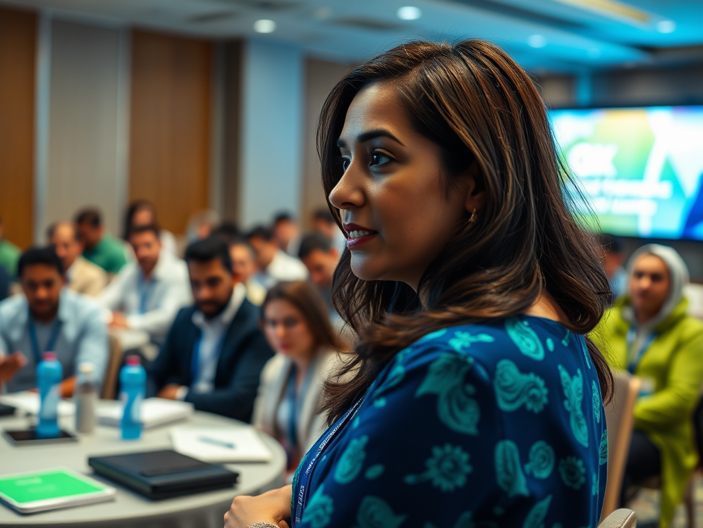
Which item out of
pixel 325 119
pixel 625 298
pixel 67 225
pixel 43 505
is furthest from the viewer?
pixel 67 225

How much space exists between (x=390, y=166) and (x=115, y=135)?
29.7 feet

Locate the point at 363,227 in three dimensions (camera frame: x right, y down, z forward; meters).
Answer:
(0.02, -0.05, 0.99)

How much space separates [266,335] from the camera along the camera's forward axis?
3.76 metres

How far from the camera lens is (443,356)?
2.55ft

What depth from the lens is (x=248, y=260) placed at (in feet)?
19.6

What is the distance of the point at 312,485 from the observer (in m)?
0.99

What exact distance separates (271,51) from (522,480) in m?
10.0

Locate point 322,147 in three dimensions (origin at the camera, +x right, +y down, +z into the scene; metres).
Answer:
(-0.05, -0.20, 1.27)

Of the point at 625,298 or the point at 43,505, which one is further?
the point at 625,298

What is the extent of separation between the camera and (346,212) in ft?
3.37

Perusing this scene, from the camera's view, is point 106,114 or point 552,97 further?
point 552,97

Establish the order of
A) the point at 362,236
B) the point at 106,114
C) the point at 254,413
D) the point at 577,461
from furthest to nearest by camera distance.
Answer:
the point at 106,114
the point at 254,413
the point at 362,236
the point at 577,461

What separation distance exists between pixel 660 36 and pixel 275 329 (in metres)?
8.71

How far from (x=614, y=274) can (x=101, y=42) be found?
260 inches

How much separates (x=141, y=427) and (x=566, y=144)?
20.9ft

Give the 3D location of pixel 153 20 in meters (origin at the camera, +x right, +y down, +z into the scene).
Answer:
(-2.41, -2.96, 9.16)

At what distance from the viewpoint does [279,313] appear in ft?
10.5

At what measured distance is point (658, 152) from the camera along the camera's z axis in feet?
24.6

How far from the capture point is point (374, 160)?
99 centimetres

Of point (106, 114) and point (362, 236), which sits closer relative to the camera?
point (362, 236)

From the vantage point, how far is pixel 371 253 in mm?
994

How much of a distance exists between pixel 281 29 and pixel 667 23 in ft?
15.6
